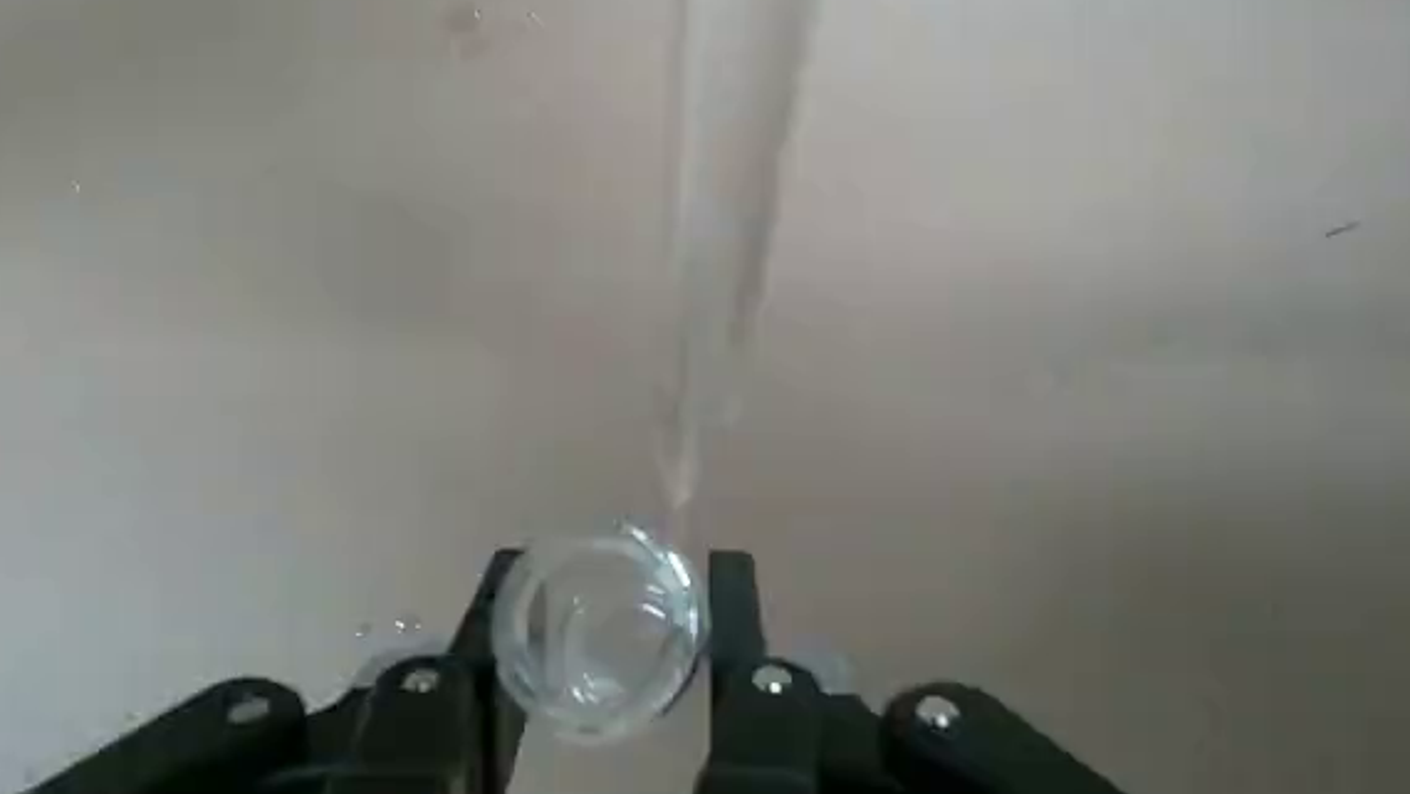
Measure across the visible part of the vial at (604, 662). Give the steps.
Physical size ≈ 2.7 cm
Endpoints: (583, 538), (617, 735)
Size in pixels = sqrt((617 - 583)^2 + (735 - 538)^2) = 200 px
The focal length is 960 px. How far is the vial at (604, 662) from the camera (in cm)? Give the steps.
Distance from the camera = focal length * physical size / size in pixels = 960 * 2.7 / 200 = 13.0 cm
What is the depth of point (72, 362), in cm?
30.8
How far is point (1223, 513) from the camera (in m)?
0.295
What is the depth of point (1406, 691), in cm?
28.6
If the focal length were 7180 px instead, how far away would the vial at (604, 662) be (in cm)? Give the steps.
Distance from the camera = focal length * physical size / size in pixels = 7180 * 2.7 / 200 = 96.9 cm
